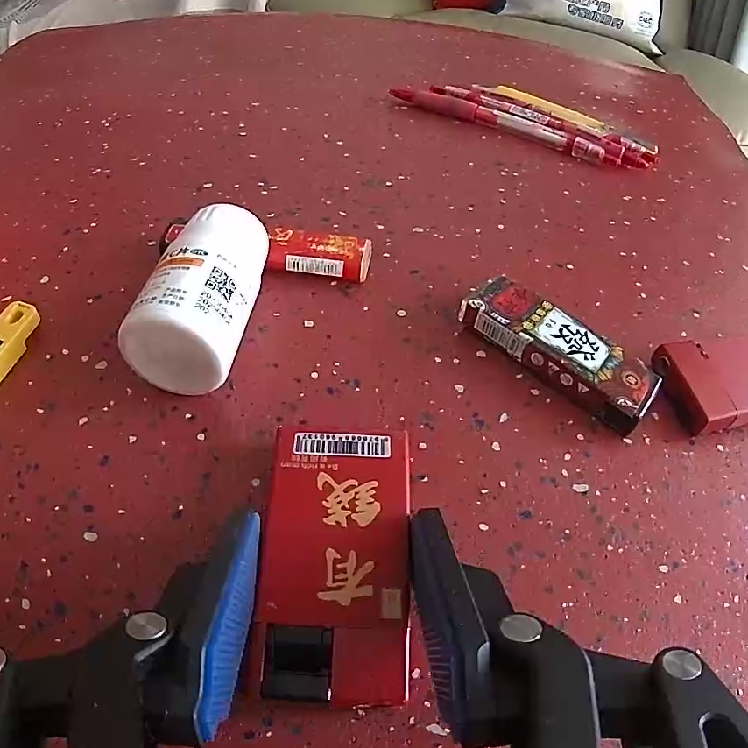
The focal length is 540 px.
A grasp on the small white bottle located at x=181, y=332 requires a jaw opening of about thirty millimetres.
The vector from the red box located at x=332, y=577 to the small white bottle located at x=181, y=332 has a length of seventy-one millimetres.
